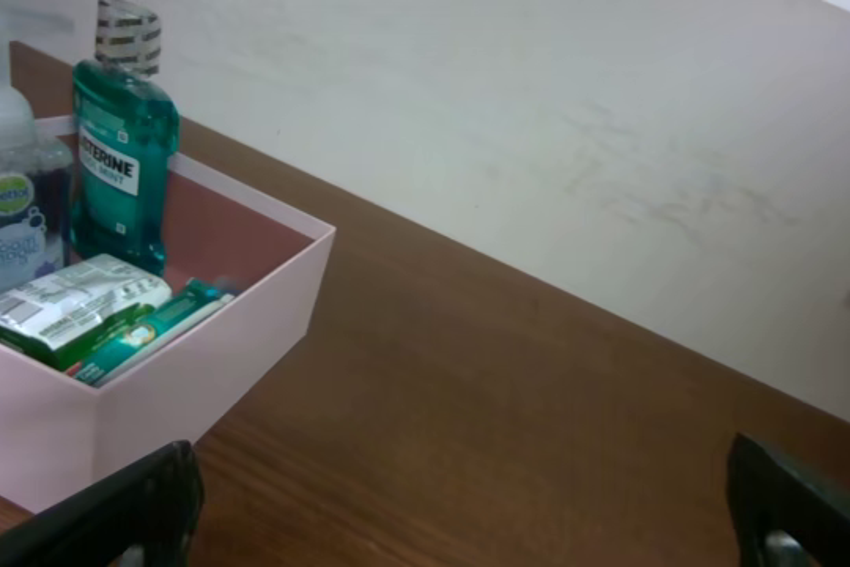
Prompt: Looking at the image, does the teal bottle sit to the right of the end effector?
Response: No.

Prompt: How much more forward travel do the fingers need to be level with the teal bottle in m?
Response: 0.237

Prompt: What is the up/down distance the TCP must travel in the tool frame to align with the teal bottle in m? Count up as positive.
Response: 0.038

